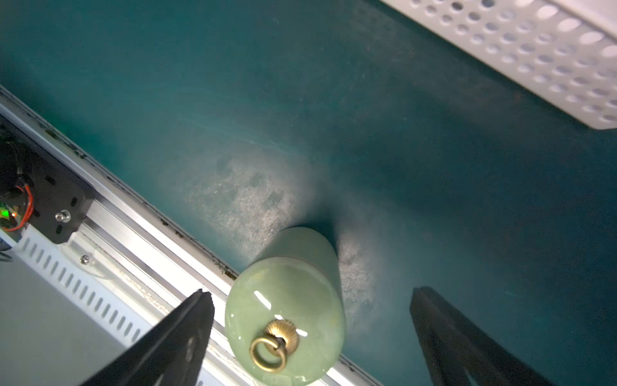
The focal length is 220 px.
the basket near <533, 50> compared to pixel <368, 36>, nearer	basket near <533, 50>
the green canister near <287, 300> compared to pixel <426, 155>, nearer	green canister near <287, 300>
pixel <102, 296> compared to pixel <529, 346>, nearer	pixel <529, 346>
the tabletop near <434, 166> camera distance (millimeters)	211
